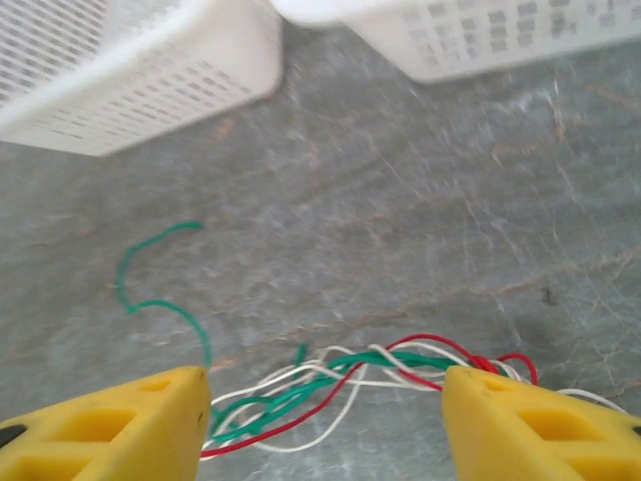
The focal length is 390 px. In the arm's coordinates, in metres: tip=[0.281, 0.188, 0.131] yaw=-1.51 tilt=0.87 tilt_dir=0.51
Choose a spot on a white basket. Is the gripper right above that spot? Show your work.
White basket: at (101, 75)
Going straight down, the gripper lands at: (421, 374)
Error right in the picture ≈ -0.125 m
Error up in the picture ≈ 0.139 m
Picture right, in the arm's axes = (cos(yaw), sin(yaw)) = (cos(-1.51), sin(-1.51)) = (0.061, -0.998)
Picture up, in the arm's axes = (-sin(yaw), cos(yaw)) = (0.998, 0.061)
Move = error right · picture right + error up · picture up = -0.125 · (0.061, -0.998) + 0.139 · (0.998, 0.061) = (0.131, 0.133) m
New position = tip + move = (0.281, 0.188) + (0.131, 0.133) = (0.412, 0.321) m
Distance to move = √(0.131² + 0.133²) = 0.187 m
Lined up (within 0.02 m)? 0.187 ≥ 0.02, so no
